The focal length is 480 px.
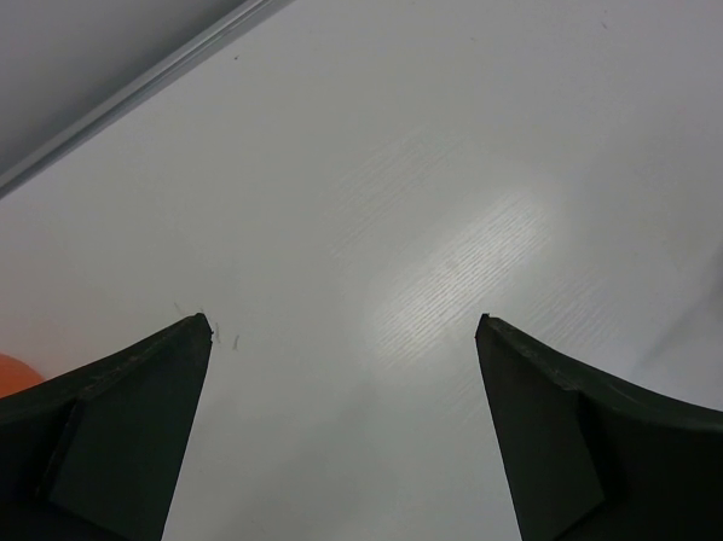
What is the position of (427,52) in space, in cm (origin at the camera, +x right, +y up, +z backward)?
(6.3, 20.9, -45.1)

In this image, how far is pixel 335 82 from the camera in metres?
0.441

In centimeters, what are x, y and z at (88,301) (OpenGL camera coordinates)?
(-22.5, -2.5, -38.8)

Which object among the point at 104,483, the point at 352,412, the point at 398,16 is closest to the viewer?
the point at 104,483

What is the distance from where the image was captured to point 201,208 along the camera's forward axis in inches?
16.11

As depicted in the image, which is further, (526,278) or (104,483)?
(526,278)

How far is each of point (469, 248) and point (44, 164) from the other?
385 mm

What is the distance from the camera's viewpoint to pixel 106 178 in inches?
16.25

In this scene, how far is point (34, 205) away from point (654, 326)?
54.1 centimetres

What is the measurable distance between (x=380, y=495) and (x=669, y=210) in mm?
352

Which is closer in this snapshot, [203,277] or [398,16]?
[203,277]

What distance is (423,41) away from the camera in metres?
0.454

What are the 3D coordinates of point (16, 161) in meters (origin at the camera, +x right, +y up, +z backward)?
(-0.320, 0.101, -0.435)

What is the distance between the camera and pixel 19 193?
407mm

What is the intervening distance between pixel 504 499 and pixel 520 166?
0.281 m

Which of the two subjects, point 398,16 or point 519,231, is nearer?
point 519,231

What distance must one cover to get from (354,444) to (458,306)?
0.140 m

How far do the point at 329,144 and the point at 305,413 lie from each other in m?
0.233

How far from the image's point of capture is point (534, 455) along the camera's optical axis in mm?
102

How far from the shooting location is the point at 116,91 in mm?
449

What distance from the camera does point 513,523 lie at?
0.360 m

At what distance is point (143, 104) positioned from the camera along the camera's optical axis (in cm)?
43.0

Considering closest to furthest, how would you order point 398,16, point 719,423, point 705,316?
point 719,423, point 705,316, point 398,16
